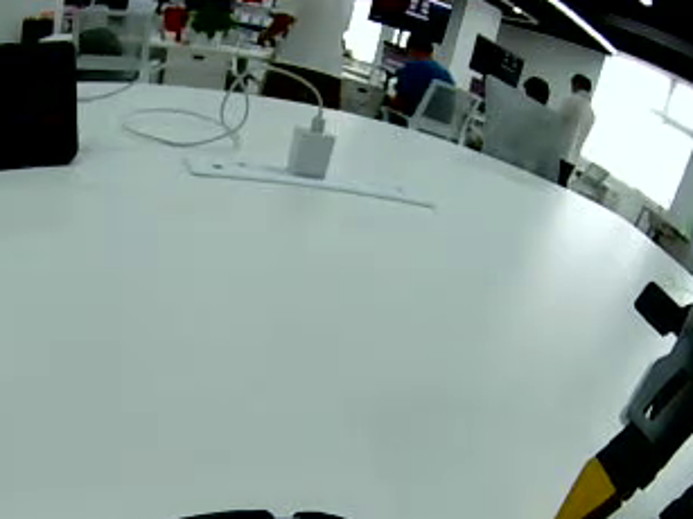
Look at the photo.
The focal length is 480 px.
For this image, determine the depth of point x=102, y=373. Answer in millimeters. Tell me briefly.
About 188 mm.

Find the distance between point x=581, y=44 and the camera. Answer in millimeters. Tell me briefly.
It's 5468 mm away.

Distance, point x=581, y=44 to point x=366, y=188 in millimeters? Tell me briefly.
~6559 mm

Which lies at a shorter distance from the camera: point x=411, y=145 or point x=585, y=432? Tell me briefly.
Point x=585, y=432 is nearer.

i need the depth for point x=366, y=188
Answer in millimeters. Tell me briefly.
Roughly 553 mm.

Which sits in front relative to the camera, point x=172, y=32 or point x=504, y=377? Tell me briefly.
Point x=504, y=377 is closer.

Point x=102, y=373 to point x=411, y=145, how far in millimeters? Tell me briefly.
About 883 mm.

